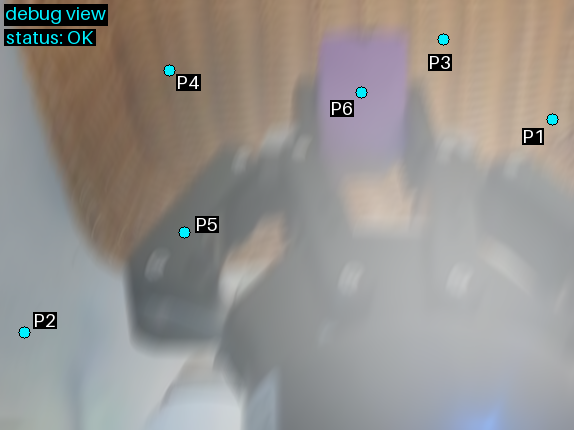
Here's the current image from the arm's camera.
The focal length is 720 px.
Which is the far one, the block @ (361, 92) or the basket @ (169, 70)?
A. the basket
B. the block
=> A. the basket
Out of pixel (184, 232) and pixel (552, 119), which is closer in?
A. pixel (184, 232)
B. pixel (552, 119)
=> A. pixel (184, 232)
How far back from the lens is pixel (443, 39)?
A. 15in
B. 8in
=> A. 15in
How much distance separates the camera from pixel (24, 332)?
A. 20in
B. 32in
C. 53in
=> A. 20in
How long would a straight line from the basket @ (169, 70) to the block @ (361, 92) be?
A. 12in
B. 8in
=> B. 8in
